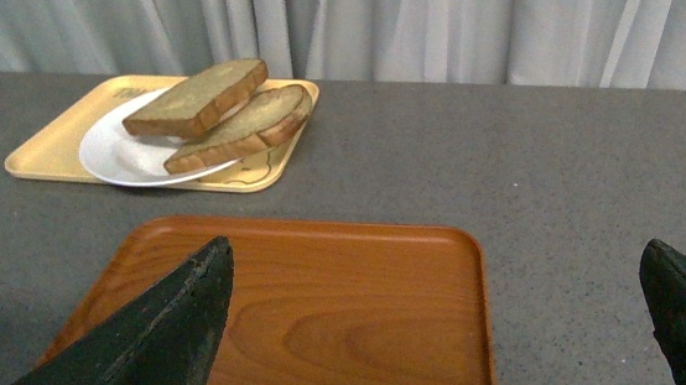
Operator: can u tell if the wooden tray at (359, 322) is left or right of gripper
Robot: left
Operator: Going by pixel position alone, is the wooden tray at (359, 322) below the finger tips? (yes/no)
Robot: yes
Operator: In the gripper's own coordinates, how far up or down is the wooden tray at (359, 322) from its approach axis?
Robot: 227 millimeters down
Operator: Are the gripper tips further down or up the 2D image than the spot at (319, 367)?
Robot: up
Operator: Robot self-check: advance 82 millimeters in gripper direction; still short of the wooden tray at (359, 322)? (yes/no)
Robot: yes
